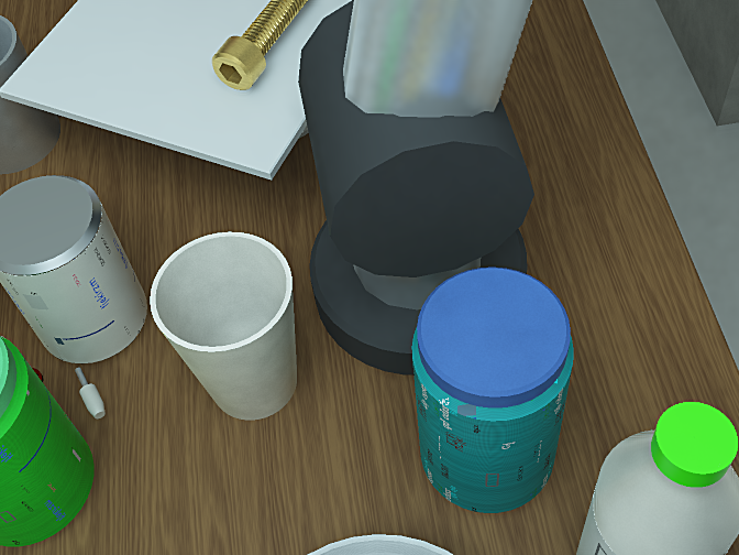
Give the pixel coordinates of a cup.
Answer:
[229,309]

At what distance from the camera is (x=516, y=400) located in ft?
1.461

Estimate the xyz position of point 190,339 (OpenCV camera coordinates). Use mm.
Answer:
(-107, 37, 579)

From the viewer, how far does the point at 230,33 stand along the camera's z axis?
0.672m

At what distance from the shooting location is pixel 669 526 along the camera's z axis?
39.4 cm

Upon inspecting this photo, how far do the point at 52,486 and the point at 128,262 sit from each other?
0.151m

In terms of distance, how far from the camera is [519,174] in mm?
481

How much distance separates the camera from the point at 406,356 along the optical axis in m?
0.586

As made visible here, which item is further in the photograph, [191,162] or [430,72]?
[191,162]

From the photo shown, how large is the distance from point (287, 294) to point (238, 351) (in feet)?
0.135

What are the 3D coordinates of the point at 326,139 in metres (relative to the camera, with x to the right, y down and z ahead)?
(-0.022, -0.070, 0.495)

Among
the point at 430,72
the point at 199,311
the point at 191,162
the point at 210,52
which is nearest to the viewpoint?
the point at 430,72

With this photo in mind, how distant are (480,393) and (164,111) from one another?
0.311m

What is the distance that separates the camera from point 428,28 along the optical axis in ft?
1.384

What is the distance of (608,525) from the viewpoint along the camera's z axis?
1.363 feet

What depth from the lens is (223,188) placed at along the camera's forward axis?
710 mm

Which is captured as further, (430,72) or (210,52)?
(210,52)

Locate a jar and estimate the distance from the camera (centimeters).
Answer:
(491,387), 44.1 centimeters

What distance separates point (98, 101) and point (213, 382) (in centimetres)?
22.0
